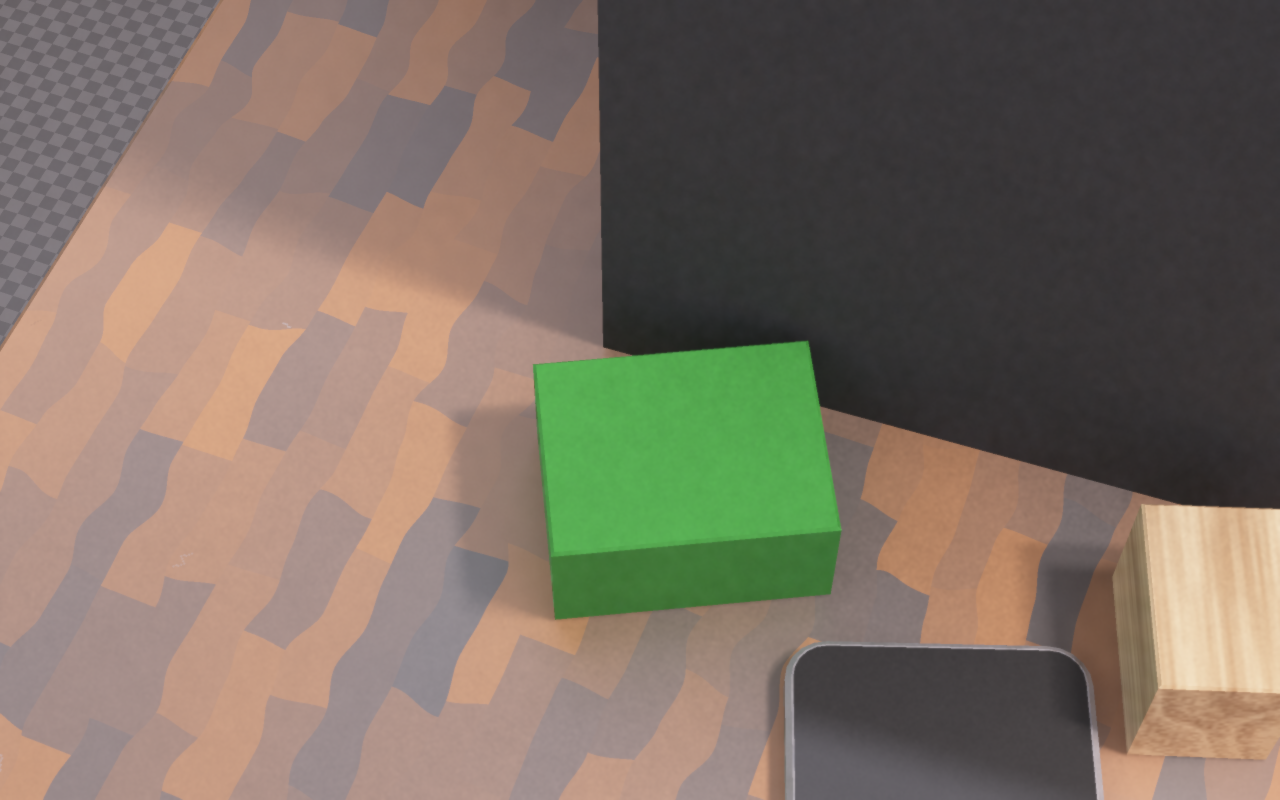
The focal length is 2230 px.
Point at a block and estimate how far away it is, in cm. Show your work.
Pixel: (1200, 631)
Endpoints: (1195, 506), (1195, 756)
Span in the image = 756 - 506 = 250 px
Real span ~ 6.1 cm
Distance = focal length * real span / span in the image = 2230 * 6.1 / 250 = 54.4 cm
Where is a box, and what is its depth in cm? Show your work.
Pixel: (685, 480)
Endpoints: (543, 492), (829, 465)
Span in the image = sqrt((829 - 543)**2 + (492 - 465)**2) = 287 px
Real span ~ 7.0 cm
Distance = focal length * real span / span in the image = 2230 * 7.0 / 287 = 54.4 cm
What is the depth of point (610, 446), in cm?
54.8
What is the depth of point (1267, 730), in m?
0.527
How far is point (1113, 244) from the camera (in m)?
0.502
